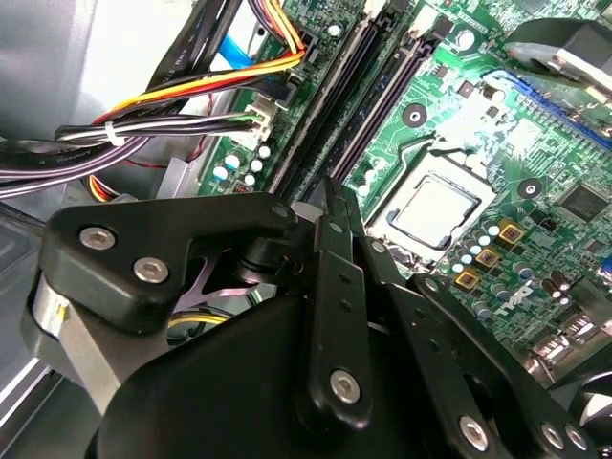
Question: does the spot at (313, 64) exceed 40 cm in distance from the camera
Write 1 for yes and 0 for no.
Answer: 0

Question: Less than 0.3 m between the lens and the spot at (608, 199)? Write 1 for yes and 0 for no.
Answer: 1

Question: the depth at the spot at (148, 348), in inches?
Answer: It's roughly 2.7 in from the lens.

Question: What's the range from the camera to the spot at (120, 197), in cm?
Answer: Roughly 20.6 cm from the viewpoint.

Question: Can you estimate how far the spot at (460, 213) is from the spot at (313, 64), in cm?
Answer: roughly 11.0 cm

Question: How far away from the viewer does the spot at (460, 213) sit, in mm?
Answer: It's 205 mm away.

